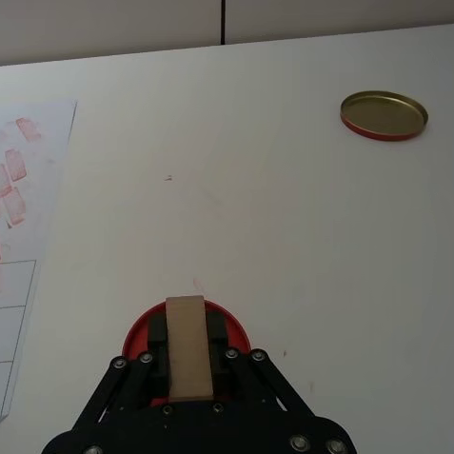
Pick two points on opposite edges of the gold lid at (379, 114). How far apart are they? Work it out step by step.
Actual size ≈ 6.7 cm
Endpoints: (340, 105), (425, 126)
Apparent size = √((425 − 340)² + (126 − 105)²) = 88 px
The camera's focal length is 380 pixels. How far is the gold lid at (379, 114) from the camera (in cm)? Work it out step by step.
Distance = focal length × actual size ÷ apparent size = 380 × 6.7 ÷ 88 = 28.9 cm
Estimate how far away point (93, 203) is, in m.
0.273
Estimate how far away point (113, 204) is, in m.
0.272
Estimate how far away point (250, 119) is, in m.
0.316
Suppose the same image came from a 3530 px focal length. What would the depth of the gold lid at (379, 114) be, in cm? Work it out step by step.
Distance = focal length × actual size ÷ apparent size = 3530 × 6.7 ÷ 88 = 268.8 cm
